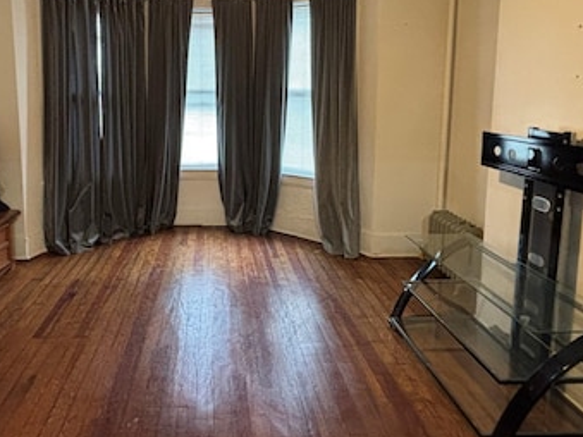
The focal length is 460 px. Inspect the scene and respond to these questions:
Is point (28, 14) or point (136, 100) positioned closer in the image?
point (28, 14)

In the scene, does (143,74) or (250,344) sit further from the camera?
(143,74)

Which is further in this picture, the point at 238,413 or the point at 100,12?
the point at 100,12

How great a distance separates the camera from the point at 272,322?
2876 millimetres

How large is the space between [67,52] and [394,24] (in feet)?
8.50

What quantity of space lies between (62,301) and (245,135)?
6.87 feet

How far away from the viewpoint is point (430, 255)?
272 cm

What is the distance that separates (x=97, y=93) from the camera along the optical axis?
140 inches

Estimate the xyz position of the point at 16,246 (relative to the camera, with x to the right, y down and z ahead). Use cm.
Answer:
(-221, 23, 342)

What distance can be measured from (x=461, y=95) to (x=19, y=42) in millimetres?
3408

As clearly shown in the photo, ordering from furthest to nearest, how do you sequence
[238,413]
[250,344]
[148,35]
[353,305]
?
[148,35], [353,305], [250,344], [238,413]

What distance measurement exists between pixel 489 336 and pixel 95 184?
300 cm

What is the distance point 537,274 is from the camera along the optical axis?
238cm

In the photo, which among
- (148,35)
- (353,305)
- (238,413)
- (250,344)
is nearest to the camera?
(238,413)

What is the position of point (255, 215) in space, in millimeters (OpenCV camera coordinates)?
(-370, -47, 4340)

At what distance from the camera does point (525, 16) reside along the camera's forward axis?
2.39 metres

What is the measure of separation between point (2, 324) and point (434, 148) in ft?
10.9

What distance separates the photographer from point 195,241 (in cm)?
415

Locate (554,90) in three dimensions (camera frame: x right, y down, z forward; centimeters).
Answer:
(120, -62, 229)

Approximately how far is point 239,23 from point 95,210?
6.94 ft

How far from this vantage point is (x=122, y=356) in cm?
241

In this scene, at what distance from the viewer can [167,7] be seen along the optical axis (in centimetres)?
377

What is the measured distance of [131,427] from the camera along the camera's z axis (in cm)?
196
